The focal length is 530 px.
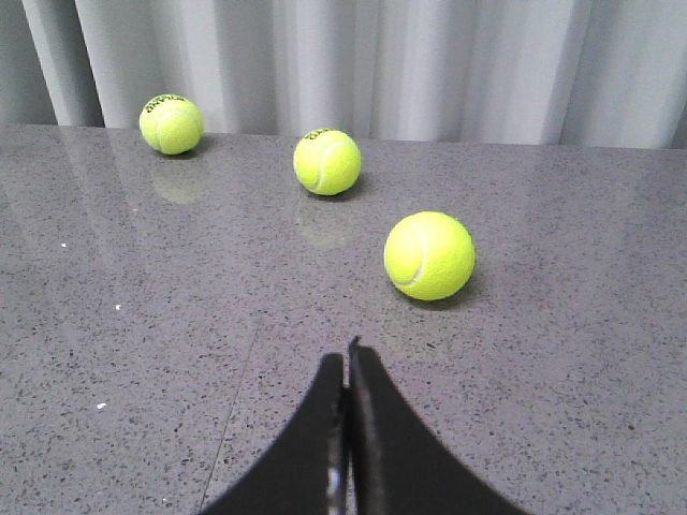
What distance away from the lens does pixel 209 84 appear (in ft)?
2.125

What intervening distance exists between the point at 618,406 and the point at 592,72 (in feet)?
1.506

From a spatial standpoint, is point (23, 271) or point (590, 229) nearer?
point (23, 271)

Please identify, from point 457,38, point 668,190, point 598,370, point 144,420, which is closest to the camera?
point 144,420

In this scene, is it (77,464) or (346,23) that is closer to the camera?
(77,464)

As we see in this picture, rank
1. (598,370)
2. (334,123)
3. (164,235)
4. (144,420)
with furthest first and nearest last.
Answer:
1. (334,123)
2. (164,235)
3. (598,370)
4. (144,420)

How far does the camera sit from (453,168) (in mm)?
603

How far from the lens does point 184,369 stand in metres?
0.343

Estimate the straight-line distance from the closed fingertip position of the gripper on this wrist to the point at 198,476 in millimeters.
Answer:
204

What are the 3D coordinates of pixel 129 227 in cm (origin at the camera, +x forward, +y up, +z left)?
(48.7, 1.6, 19.3)

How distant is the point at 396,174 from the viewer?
0.588m

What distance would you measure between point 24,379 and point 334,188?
30.2 cm

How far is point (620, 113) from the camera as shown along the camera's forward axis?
2.133 feet

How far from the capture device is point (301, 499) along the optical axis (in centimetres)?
6.4

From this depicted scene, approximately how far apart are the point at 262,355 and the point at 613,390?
224 millimetres

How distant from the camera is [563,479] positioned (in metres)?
0.283

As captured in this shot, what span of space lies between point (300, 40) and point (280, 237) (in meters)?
0.275

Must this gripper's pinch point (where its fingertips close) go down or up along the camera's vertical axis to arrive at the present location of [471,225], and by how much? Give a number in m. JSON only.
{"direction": "up", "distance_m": 0.050}

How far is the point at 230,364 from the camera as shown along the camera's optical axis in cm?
34.8

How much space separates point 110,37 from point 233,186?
0.833 feet

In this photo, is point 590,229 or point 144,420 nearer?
point 144,420

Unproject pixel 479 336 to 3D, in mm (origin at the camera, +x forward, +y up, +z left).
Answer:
(372, -64, -98)

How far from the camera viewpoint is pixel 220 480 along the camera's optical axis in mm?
280

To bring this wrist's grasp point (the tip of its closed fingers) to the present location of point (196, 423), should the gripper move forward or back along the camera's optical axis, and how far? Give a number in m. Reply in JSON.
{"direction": "forward", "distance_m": 0.193}

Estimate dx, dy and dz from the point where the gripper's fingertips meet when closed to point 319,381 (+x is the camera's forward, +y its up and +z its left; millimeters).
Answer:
(-19, 7, 7)

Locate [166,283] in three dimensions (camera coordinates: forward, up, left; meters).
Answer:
(0.418, -0.031, 0.137)

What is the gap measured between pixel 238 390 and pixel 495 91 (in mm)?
499
